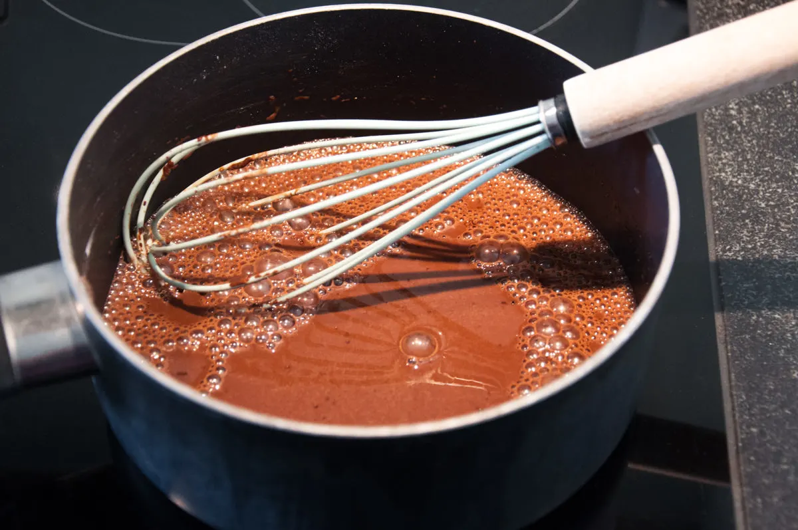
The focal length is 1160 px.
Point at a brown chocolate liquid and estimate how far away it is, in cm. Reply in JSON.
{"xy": [384, 309], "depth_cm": 36.7}
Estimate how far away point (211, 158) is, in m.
0.399
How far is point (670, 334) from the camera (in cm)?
35.8
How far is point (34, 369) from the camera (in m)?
0.304
